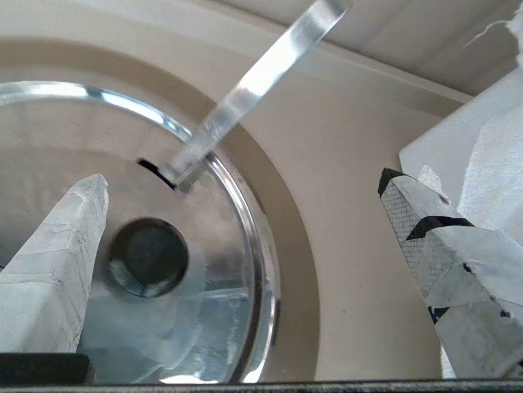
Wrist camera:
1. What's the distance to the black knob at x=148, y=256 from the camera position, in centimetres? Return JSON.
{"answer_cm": 20.2}
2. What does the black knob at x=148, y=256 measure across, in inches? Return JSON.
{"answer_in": 1.8}
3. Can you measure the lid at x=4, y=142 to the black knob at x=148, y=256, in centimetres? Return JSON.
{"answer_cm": 10.6}
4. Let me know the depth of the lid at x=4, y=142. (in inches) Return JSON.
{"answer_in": 7.9}
